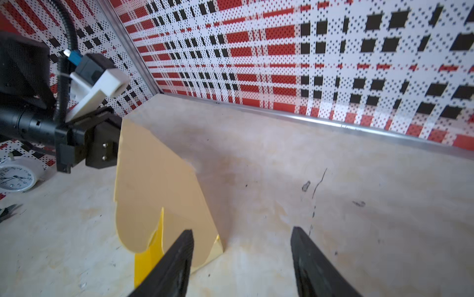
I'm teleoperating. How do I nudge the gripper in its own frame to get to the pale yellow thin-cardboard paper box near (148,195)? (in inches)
Left 3 in, down 1 in, forward 2 in
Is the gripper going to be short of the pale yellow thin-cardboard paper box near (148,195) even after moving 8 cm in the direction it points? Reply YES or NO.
NO
